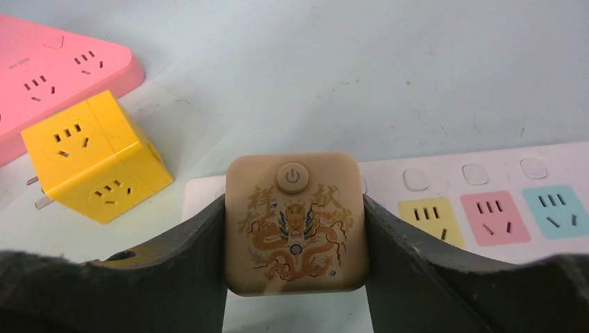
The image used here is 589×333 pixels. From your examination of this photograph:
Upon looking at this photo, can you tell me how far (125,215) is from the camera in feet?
0.73

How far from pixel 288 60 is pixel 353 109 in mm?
85

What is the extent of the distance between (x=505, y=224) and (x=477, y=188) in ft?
0.09

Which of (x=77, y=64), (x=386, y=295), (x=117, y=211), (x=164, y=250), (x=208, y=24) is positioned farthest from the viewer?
(x=208, y=24)

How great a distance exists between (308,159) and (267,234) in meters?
0.03

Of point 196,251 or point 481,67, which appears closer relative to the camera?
point 196,251

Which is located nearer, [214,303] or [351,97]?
[214,303]

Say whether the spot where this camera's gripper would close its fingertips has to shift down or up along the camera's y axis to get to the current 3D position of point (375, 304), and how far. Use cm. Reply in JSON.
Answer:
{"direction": "down", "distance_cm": 3.7}

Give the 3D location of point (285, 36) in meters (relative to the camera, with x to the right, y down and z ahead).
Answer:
(-0.012, -0.138, 0.313)

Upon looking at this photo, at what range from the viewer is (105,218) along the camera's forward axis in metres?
0.21

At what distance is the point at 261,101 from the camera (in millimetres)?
272

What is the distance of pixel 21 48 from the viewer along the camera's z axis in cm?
25.0

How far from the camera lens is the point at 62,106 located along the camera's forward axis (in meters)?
0.24

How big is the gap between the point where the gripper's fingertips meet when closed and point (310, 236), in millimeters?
39

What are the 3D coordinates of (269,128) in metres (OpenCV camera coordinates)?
(-0.024, -0.034, 0.258)

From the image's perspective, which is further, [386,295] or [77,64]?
[77,64]

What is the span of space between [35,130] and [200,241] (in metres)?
0.17

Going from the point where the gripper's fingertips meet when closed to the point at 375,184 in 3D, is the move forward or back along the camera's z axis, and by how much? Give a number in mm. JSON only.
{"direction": "forward", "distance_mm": 50}

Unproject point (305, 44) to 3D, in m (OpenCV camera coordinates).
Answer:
(0.009, -0.127, 0.307)

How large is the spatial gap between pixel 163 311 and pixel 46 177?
156 millimetres

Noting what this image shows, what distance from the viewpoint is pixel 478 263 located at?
0.07 metres

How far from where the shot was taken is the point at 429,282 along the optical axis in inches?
2.73

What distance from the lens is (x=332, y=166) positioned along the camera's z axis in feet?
0.39

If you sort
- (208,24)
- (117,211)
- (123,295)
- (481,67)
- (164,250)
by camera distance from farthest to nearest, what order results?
(208,24) > (481,67) > (117,211) > (164,250) > (123,295)

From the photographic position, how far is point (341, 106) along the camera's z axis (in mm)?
268

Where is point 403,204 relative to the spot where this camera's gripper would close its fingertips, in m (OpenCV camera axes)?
(0.070, 0.007, 0.043)

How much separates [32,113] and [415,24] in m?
0.36
